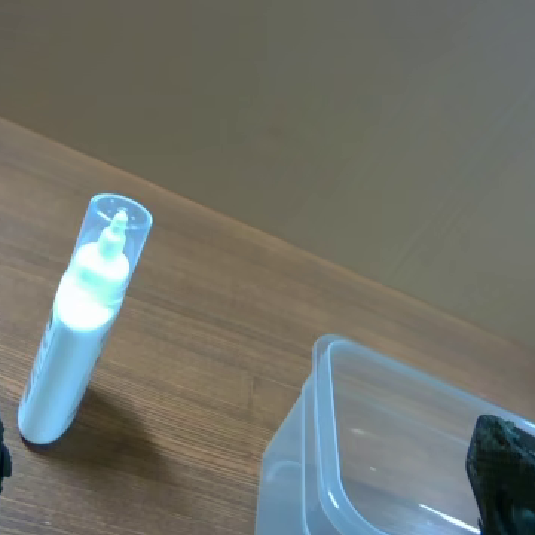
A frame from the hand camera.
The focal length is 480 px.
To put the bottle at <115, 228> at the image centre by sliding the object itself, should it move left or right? Right.
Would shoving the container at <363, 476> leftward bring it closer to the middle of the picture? Yes.
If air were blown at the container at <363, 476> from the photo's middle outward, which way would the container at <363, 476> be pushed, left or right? Right.
